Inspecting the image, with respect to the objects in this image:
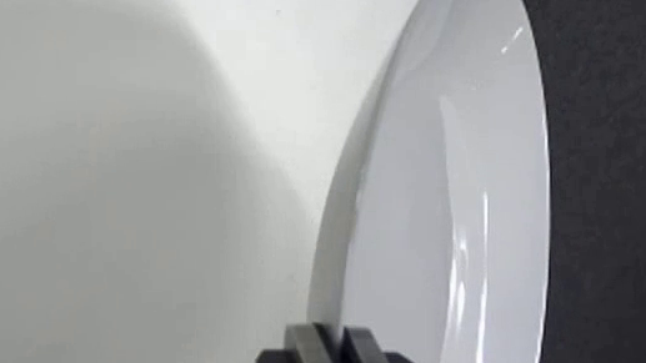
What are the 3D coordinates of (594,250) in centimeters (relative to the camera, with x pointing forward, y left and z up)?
(227.9, -65.7, -17.9)

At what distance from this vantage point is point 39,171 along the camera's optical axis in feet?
0.833

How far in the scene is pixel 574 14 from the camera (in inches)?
74.93

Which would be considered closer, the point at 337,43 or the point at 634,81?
the point at 337,43

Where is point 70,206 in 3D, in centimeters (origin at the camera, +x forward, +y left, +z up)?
(26.5, 8.0, -0.7)

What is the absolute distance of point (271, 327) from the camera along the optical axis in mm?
353

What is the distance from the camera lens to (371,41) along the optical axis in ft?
1.156

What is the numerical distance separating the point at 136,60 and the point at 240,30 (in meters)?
0.044

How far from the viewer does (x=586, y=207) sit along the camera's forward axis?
2.188 m

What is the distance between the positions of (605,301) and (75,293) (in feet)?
7.582

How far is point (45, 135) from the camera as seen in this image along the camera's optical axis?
253 millimetres

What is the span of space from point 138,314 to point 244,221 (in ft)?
0.182

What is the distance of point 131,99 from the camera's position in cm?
27.4

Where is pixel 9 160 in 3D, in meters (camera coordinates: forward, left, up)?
(0.245, 0.093, 0.007)

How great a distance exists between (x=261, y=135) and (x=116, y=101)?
6.8 centimetres

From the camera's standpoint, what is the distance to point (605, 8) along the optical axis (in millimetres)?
1994

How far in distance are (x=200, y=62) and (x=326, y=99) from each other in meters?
0.067

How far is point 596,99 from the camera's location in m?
2.075

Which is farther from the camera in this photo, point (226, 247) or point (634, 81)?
point (634, 81)

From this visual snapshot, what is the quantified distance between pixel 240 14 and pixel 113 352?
4.94 inches
